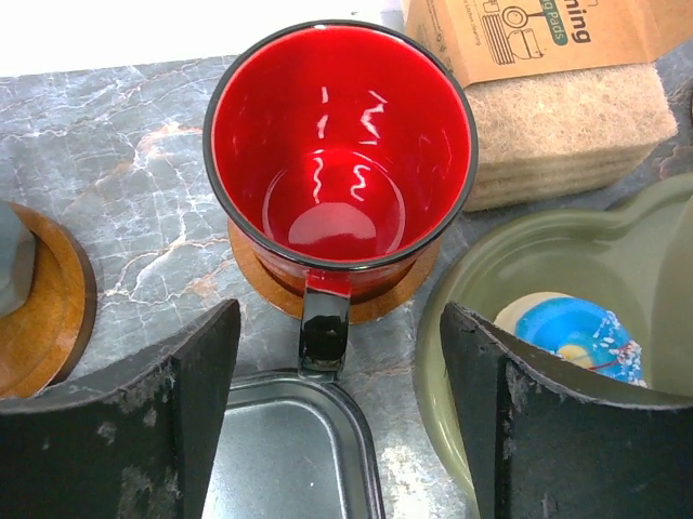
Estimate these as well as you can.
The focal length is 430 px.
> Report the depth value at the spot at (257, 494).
20 cm.
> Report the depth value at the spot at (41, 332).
20 cm.
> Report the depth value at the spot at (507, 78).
20 cm.
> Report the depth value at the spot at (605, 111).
20 cm.
